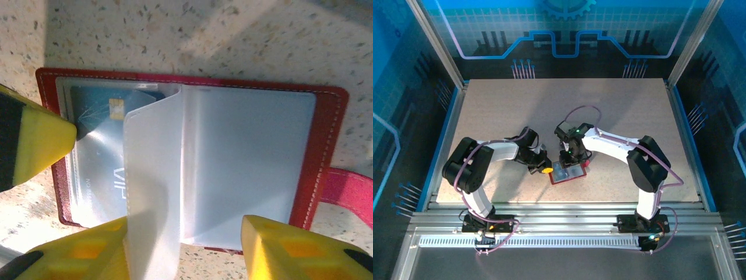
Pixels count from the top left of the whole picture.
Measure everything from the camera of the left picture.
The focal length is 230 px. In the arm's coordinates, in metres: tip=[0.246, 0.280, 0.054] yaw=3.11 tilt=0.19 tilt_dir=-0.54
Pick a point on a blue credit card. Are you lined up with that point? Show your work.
Blue credit card: at (97, 125)
Spot straight below the gripper: (200, 182)
Error right in the image ≈ -0.057 m
Error up in the image ≈ 0.030 m
Image right, in the arm's axes = (cos(yaw), sin(yaw)) = (cos(3.11), sin(3.11)) = (-1.000, 0.032)
Image up, in the arm's axes = (-sin(yaw), cos(yaw)) = (-0.032, -1.000)
Move = error right * image right + error up * image up = -0.057 * (-1.000, 0.032) + 0.030 * (-0.032, -1.000) = (0.056, -0.032) m
New position = tip + move = (0.246, 0.280) + (0.056, -0.032) = (0.302, 0.248) m
Length of the move = sqrt(0.056^2 + (-0.032)^2) = 0.064 m
Lined up (within 0.02 m)? 0.064 >= 0.02, so no
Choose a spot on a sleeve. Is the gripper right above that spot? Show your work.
Sleeve: at (155, 175)
Spot straight below the gripper: (200, 182)
Error right in the image ≈ -0.015 m
Error up in the image ≈ 0.022 m
Image right, in the arm's axes = (cos(yaw), sin(yaw)) = (cos(3.11), sin(3.11)) = (-1.000, 0.032)
Image up, in the arm's axes = (-sin(yaw), cos(yaw)) = (-0.032, -1.000)
Move = error right * image right + error up * image up = -0.015 * (-1.000, 0.032) + 0.022 * (-0.032, -1.000) = (0.014, -0.022) m
New position = tip + move = (0.246, 0.280) + (0.014, -0.022) = (0.260, 0.258) m
Length of the move = sqrt(0.014^2 + (-0.022)^2) = 0.026 m
Lined up (within 0.02 m)? 0.026 >= 0.02, so no
